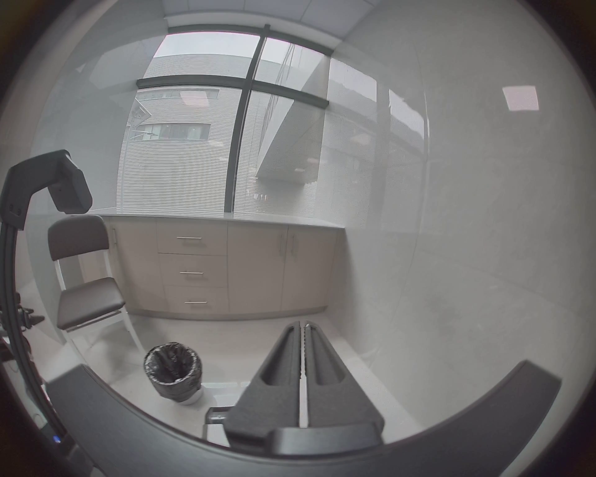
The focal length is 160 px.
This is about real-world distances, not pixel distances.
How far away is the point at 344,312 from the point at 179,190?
167.2 centimetres

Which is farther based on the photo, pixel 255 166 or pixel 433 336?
pixel 255 166

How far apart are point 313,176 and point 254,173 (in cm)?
57.8

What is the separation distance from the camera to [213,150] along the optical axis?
1.171 meters

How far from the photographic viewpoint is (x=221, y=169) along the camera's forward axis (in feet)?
4.055

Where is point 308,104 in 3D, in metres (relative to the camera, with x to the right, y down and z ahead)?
(0.109, -1.333, 1.326)

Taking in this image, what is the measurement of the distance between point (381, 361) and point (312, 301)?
2.178ft

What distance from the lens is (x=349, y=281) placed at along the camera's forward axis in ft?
3.518

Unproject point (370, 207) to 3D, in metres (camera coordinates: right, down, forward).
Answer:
(0.432, -0.181, 0.903)

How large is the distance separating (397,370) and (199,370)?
37.30 inches

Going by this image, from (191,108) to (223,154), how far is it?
54.6 cm

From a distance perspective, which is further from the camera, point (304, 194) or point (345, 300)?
point (304, 194)

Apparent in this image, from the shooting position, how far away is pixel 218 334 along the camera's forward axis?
3.120 feet

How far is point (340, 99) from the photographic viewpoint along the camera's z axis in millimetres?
1134

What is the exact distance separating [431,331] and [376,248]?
1.656 ft

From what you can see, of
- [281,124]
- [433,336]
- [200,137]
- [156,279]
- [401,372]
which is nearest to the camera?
[433,336]

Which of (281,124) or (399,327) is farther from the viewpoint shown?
(281,124)

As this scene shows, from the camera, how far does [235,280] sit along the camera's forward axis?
3.282ft

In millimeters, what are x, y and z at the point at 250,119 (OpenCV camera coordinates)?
(-418, -1055, 1196)

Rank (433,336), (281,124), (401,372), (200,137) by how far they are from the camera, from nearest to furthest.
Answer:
1. (433,336)
2. (401,372)
3. (200,137)
4. (281,124)

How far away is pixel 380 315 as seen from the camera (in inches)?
30.80

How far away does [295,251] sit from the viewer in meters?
1.082

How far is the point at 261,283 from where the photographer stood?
1.063 m
